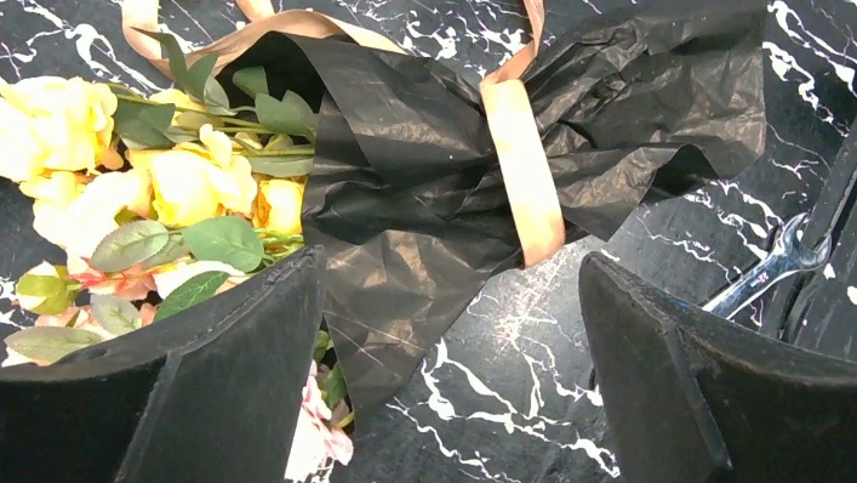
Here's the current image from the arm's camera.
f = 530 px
### If detections are sorted by top-left-origin y in ascending order, which comes first, the tan ribbon located at (504, 97) or the wrench located at (790, 259)? Answer in JSON.
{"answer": "the tan ribbon"}

### If the photo is rotated 180 degrees, on which side of the tan ribbon located at (504, 97) does the wrench located at (790, 259) appear, left or right? Answer in JSON.
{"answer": "left"}

### With y measured downward from the top of the image, whose center has the higher y number, the tan ribbon located at (504, 97) or the wrench located at (790, 259)? Answer in JSON.
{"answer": "the wrench"}

### Assuming x increases rightward, does the wrench located at (790, 259) have a smaller x-coordinate than the image's centre pixel? Answer in JSON.
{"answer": "no"}

